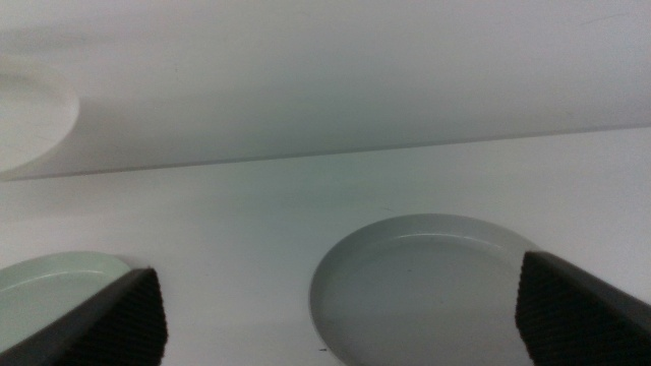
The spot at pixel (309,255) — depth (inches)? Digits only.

16.5

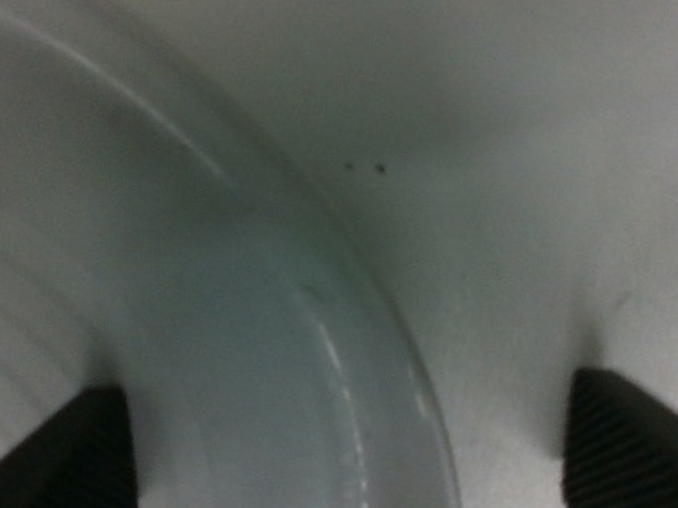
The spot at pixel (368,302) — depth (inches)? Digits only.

4.7

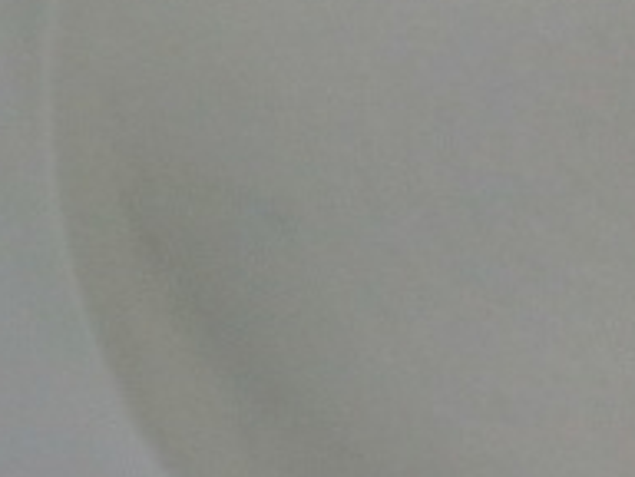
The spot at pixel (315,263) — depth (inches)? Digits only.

9.6

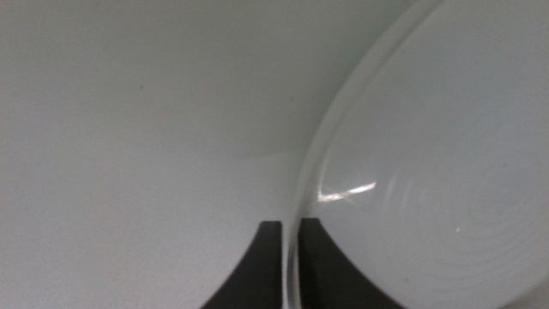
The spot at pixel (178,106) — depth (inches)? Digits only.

5.7

